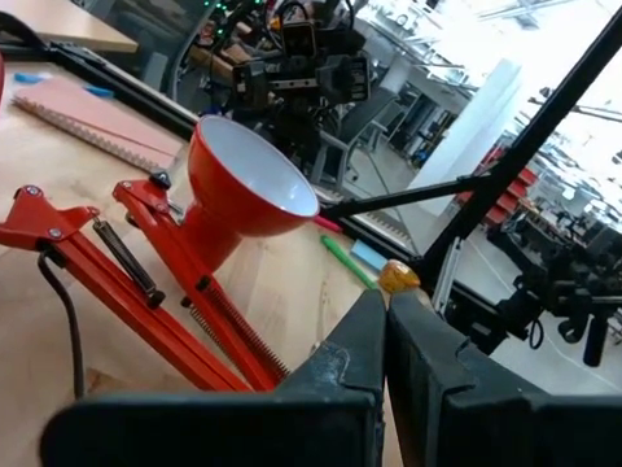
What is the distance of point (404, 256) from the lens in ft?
2.580

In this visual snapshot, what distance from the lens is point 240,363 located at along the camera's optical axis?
306 millimetres

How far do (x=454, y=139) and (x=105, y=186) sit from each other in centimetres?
380.4

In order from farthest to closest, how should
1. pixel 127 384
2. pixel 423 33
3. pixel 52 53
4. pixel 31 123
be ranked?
pixel 423 33
pixel 52 53
pixel 31 123
pixel 127 384

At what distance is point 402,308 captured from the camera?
0.089 metres

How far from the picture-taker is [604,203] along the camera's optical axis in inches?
144.49

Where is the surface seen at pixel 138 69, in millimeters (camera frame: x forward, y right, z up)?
(1598, -629, 601)

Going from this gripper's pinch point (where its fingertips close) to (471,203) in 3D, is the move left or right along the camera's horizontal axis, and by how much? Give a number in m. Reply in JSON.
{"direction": "right", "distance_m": 0.266}

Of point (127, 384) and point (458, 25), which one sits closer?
point (127, 384)

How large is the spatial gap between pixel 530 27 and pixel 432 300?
406.0 centimetres

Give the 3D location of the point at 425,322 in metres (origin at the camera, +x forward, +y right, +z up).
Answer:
(0.081, 0.023, -0.017)

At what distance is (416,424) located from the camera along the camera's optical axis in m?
0.073

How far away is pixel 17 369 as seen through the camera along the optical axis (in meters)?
0.250

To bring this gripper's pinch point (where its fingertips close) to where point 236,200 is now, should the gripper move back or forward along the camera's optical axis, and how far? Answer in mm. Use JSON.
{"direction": "forward", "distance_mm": 209}

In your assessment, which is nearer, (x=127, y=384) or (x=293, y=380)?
(x=293, y=380)

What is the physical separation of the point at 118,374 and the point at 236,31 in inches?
88.34

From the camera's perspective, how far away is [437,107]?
4363mm

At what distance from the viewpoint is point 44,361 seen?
262 millimetres

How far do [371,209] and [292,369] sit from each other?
43.1cm

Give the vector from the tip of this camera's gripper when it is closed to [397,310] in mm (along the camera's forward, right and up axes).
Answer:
(-20, -2, 4)

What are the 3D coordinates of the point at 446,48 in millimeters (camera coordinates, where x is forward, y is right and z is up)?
(4171, 1384, 1884)

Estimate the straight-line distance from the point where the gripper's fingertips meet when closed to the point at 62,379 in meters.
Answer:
0.233

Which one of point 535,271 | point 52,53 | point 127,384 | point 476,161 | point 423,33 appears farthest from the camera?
point 423,33

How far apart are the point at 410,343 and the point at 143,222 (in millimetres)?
322

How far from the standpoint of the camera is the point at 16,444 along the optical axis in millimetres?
218

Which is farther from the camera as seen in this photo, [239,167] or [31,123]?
[31,123]

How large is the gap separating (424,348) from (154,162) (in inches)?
21.24
